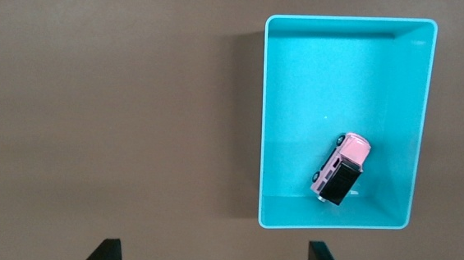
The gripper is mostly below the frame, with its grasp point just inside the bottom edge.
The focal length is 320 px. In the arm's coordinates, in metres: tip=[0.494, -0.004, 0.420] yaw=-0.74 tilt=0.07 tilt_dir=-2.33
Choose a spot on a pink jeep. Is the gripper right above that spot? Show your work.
Pink jeep: pixel (340, 171)
Spot straight below the gripper: (231, 122)
Gap right in the image ≈ 0.181 m
Gap up in the image ≈ -0.076 m
Image right, in the arm's axes = (cos(yaw), sin(yaw)) = (cos(-0.74), sin(-0.74)) = (0.738, -0.674)
Image up, in the arm's axes = (-sin(yaw), cos(yaw)) = (0.674, 0.738)
Move = gap right · image right + gap up · image up = 0.181 · (0.738, -0.674) + (-0.076) · (0.674, 0.738) = (0.082, -0.178) m
Goal = tip + move = (0.494, -0.004) + (0.082, -0.178) = (0.576, -0.182) m
Distance to move = √(0.082² + (-0.178)²) = 0.196 m
Lined up (within 0.02 m)? 0.196 ≥ 0.02, so no
